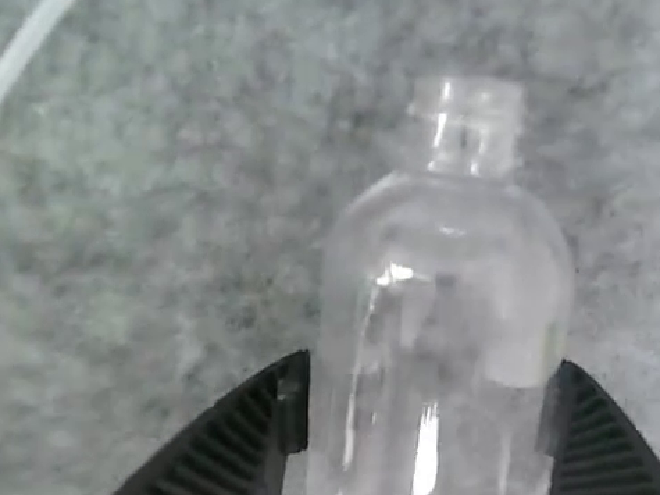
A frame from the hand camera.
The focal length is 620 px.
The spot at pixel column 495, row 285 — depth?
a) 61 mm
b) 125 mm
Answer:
b
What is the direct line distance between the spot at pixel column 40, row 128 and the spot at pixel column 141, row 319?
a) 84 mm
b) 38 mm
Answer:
b
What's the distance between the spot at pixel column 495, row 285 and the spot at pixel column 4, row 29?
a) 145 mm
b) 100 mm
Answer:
b
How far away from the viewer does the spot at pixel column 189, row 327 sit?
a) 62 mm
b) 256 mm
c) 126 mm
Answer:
c
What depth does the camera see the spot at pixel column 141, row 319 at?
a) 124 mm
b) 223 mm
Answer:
a
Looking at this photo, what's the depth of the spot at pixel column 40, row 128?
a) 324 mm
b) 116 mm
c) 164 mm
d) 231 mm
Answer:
b
